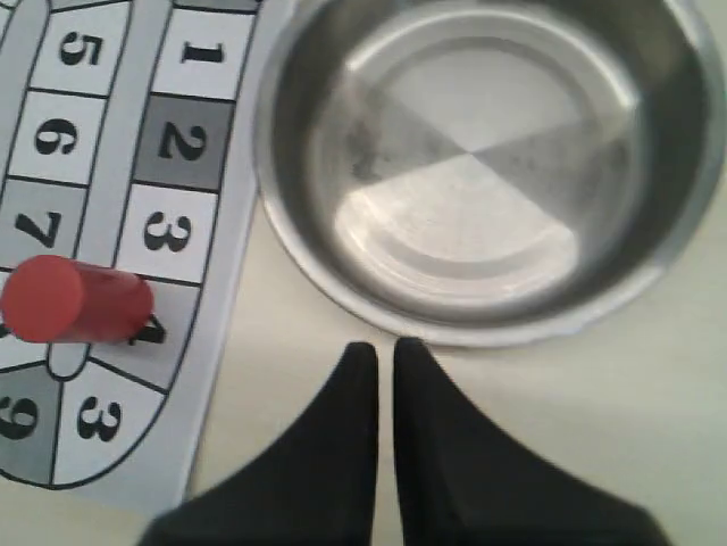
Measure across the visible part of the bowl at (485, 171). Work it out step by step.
True size ~ 17.2 cm
Opposite edges: (257, 173), (719, 173)
Size in pixels = 719 - 257 = 462 px
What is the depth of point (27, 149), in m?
0.285
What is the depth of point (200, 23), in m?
0.286
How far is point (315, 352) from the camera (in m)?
0.251
